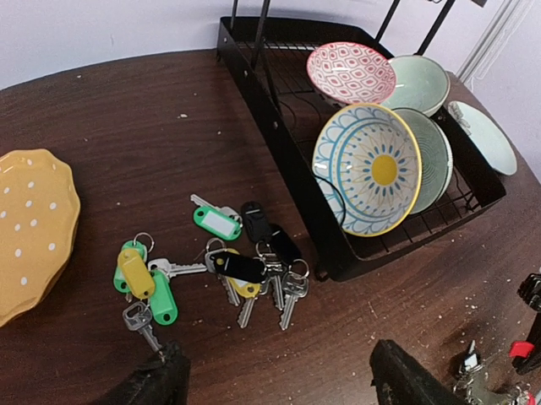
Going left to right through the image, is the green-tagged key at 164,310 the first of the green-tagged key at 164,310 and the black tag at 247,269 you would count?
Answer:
Yes.
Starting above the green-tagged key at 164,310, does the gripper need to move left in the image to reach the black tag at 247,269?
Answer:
No.
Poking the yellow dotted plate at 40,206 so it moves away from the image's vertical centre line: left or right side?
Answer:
Right.
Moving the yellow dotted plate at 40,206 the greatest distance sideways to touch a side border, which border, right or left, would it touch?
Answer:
Right.
